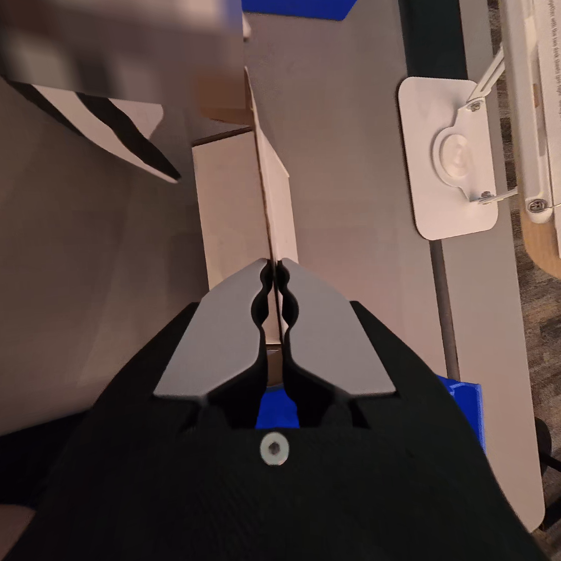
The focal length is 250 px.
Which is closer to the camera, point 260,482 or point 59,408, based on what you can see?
point 260,482

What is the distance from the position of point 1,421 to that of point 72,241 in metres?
0.17

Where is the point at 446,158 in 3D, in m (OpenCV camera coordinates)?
(0.236, -0.174, 0.350)

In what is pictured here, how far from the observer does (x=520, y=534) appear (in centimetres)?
4.4

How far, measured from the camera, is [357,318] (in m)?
0.09

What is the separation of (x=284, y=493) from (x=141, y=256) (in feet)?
0.84

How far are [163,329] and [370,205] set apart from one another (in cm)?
31.4

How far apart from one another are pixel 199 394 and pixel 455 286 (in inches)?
16.71

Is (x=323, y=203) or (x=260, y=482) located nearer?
(x=260, y=482)

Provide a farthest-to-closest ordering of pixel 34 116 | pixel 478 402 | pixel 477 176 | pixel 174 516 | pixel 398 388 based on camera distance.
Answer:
pixel 477 176, pixel 478 402, pixel 34 116, pixel 398 388, pixel 174 516

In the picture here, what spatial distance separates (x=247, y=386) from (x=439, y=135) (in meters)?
0.43

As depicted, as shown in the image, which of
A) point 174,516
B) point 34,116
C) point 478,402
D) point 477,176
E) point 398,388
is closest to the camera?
point 174,516

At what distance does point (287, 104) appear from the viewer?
289 millimetres

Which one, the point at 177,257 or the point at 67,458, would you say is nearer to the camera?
the point at 67,458

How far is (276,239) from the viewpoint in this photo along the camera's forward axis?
141mm

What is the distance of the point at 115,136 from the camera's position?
142 mm

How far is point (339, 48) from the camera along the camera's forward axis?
30.7cm

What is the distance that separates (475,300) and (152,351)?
1.530 ft

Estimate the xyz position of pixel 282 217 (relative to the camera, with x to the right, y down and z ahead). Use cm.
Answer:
(0.2, -4.5, 17.5)

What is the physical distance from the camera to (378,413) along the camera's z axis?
6.1 centimetres

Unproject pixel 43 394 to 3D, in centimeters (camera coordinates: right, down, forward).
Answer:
(-21.6, 10.4, 22.7)

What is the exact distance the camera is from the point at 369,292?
0.33 metres

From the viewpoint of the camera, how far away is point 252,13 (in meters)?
0.27
